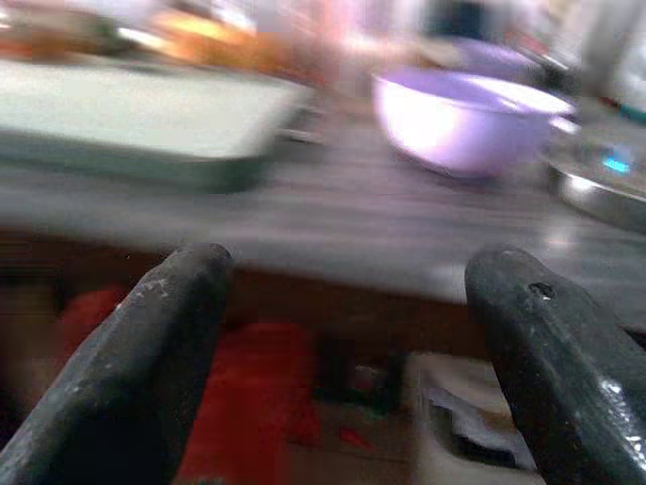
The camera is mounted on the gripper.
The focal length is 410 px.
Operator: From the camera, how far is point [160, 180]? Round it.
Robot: 0.22 metres
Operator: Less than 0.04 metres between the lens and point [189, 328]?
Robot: No
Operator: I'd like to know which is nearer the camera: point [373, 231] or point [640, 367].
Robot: Point [640, 367]
